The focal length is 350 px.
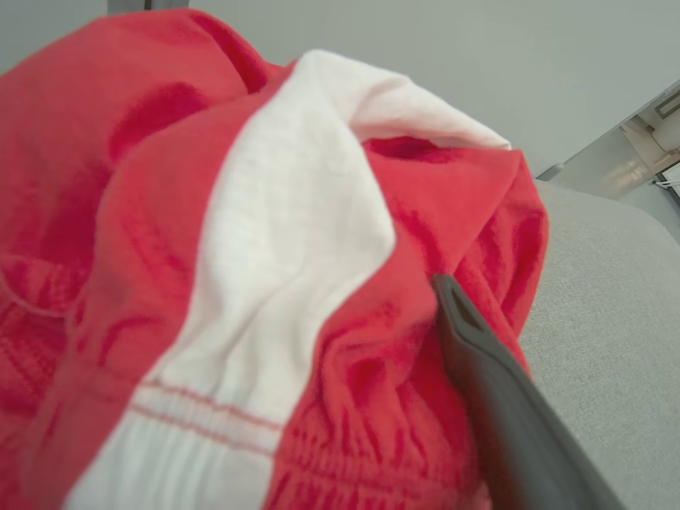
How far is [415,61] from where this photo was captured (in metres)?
0.55

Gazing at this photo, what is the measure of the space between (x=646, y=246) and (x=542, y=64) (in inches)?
14.13

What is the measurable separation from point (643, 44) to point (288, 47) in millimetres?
639

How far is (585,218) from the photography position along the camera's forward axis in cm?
41.4

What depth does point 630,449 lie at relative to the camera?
0.22 metres

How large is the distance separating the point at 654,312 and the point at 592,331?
0.17 m

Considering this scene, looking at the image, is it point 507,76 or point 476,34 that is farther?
point 507,76

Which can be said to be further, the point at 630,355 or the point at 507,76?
the point at 507,76

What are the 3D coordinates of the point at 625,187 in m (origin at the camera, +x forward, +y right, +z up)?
(2.185, 1.854, 0.444)

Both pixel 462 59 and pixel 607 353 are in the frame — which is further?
pixel 462 59

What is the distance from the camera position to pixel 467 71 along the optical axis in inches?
23.31

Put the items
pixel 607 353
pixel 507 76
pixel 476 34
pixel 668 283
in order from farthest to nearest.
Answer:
pixel 507 76 > pixel 476 34 > pixel 668 283 > pixel 607 353

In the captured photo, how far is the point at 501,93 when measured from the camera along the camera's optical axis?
64.7 centimetres

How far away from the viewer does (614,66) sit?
0.64m

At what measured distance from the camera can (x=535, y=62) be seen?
60.4cm

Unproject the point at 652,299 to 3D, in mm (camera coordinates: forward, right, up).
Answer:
(390, 374, -52)

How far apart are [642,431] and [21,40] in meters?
0.71

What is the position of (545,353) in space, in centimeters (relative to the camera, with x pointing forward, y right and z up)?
(23.5, 14.7, -7.0)

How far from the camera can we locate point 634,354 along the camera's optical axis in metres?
0.30

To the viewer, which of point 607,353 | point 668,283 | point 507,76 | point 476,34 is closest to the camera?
point 607,353

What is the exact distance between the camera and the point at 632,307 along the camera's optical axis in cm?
34.7

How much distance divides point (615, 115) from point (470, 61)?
1.443 ft

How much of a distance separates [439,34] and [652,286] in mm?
455
